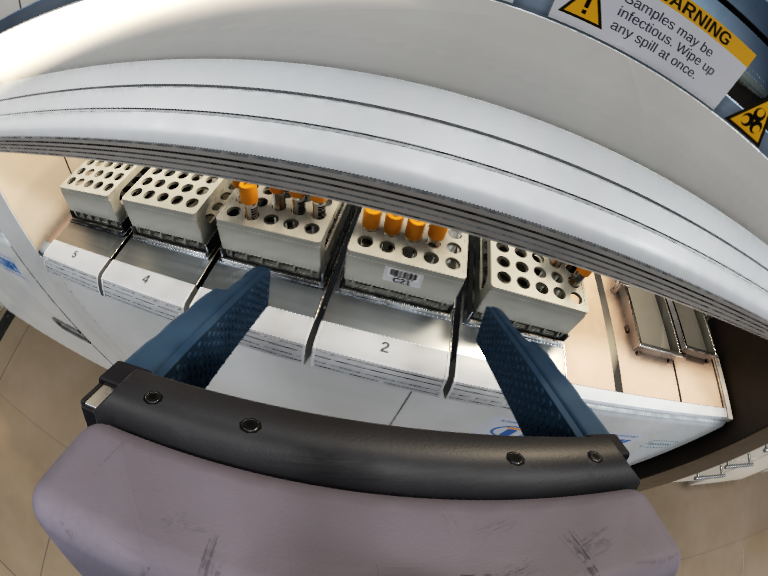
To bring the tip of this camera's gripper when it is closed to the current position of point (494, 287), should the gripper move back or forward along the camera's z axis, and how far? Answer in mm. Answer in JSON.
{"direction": "forward", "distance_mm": 102}

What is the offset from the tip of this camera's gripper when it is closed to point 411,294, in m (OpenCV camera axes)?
(0.031, -0.004, 0.133)

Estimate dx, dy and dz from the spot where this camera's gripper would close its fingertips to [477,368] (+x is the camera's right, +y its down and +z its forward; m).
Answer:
(0.093, 0.066, 0.117)

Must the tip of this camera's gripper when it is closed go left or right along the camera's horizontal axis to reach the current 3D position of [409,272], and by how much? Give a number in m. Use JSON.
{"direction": "right", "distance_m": 0.027}

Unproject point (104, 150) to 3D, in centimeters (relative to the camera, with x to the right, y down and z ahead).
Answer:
(-16.3, -8.0, 15.2)

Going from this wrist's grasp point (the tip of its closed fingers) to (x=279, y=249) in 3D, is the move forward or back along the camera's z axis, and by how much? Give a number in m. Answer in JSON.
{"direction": "forward", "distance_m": 0.119}

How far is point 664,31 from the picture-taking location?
0.257ft

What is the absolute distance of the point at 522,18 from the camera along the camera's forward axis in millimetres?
97

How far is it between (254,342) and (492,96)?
0.947ft

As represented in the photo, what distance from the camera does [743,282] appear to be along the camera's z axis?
0.135 meters

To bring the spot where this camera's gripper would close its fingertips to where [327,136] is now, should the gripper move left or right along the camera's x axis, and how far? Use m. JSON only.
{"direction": "left", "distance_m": 0.019}

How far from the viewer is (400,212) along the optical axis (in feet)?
0.533

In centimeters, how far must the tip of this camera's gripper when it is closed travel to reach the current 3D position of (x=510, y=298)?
16.3

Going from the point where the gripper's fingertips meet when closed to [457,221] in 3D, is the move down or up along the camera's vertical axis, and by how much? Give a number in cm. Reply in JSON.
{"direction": "up", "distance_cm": 4.1}

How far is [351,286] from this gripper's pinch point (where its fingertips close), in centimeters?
15.0

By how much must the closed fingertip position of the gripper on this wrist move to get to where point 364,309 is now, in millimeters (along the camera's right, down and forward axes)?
(-15, 10, 140)

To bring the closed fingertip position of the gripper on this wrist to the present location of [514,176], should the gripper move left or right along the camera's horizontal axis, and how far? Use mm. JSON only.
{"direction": "right", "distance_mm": 58}

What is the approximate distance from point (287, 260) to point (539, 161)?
10.21 inches

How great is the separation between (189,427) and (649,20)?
187 mm

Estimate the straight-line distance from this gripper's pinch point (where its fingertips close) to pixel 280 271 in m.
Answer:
0.182
